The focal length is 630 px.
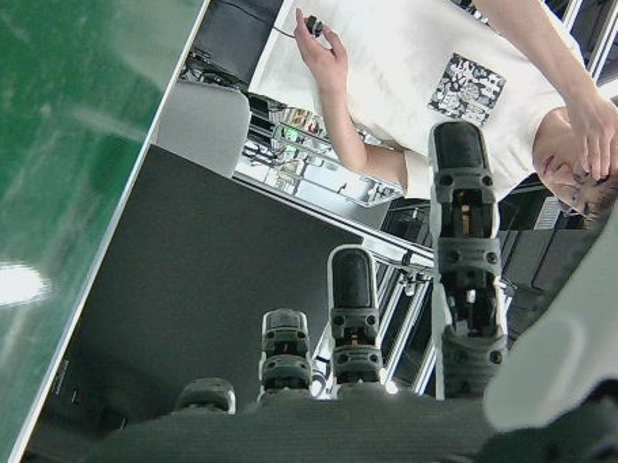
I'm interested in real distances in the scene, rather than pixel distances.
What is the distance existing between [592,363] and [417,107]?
56.87 inches

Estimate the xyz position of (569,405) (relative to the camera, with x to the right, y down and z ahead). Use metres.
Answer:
(0.029, 0.020, 0.070)

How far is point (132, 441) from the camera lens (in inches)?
3.31

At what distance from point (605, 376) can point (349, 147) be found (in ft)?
4.430

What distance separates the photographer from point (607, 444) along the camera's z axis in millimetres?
63

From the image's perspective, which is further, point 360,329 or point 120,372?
point 120,372

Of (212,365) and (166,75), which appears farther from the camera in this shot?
(212,365)

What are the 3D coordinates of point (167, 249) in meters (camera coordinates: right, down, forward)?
(-0.134, 0.017, 0.599)

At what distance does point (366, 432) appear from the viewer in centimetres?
8.8

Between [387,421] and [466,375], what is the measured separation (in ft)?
0.258

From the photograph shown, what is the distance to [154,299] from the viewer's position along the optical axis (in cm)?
60.6

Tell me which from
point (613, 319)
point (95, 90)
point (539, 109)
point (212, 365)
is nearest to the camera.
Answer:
point (613, 319)

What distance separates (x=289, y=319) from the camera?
0.227 meters

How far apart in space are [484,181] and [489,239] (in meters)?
0.018

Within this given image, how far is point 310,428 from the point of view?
8.9cm

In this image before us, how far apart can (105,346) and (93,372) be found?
31 millimetres

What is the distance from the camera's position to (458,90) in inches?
57.00

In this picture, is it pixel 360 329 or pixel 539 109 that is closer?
pixel 360 329

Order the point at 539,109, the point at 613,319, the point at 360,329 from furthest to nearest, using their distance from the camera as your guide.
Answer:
the point at 539,109 > the point at 360,329 > the point at 613,319

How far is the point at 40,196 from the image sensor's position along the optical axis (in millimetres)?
161

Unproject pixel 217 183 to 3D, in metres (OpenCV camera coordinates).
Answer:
(-0.085, -0.044, 0.589)

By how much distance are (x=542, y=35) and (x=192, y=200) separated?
89.4 centimetres

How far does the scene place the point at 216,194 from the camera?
0.589 m
